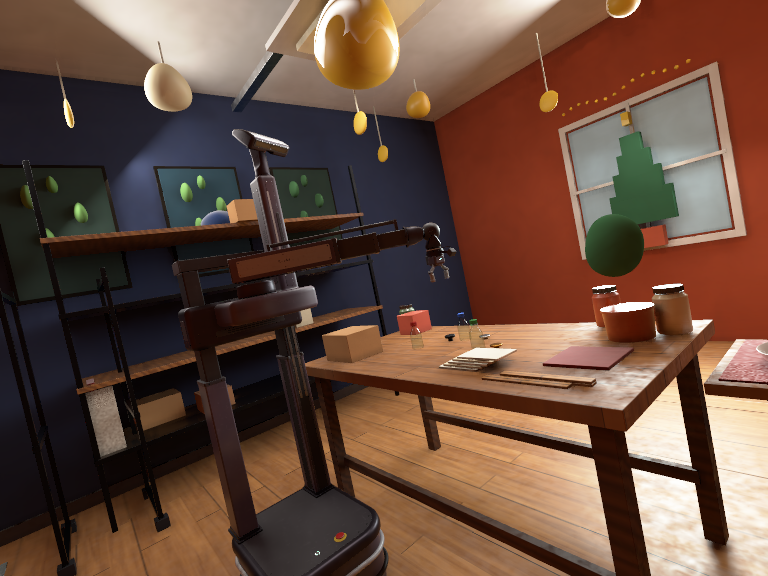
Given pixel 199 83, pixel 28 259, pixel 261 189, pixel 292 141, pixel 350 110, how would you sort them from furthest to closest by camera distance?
1. pixel 350 110
2. pixel 292 141
3. pixel 199 83
4. pixel 28 259
5. pixel 261 189

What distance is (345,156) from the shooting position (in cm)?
440.0

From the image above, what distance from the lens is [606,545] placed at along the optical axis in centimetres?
149.3

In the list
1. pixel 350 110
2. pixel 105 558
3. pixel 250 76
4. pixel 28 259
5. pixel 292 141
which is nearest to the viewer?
pixel 105 558

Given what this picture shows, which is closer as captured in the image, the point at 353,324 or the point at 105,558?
the point at 105,558

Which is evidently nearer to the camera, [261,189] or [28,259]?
[261,189]

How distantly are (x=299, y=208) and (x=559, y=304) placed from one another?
3103mm

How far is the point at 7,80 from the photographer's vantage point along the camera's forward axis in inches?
105.76

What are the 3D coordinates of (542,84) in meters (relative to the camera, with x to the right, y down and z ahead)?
(1.707, -2.192, 4.183)

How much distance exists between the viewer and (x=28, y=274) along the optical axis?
262.5 cm

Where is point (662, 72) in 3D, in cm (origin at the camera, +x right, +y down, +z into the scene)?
(243.0, -188.0, 338.9)

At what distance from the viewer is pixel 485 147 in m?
4.850

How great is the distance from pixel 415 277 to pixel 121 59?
11.331 feet

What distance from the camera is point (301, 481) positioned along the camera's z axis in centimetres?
247.8

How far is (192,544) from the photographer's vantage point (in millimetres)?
2049

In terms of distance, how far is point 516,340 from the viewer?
166.3 cm

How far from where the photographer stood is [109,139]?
3.021 metres

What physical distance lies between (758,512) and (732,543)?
0.234 metres

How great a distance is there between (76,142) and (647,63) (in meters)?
4.758

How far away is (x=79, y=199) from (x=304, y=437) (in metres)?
2.529

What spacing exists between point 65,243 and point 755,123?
4.963 m

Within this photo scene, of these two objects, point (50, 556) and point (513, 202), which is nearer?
point (50, 556)

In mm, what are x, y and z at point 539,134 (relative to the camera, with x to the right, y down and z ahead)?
(1724, -1702, 4307)
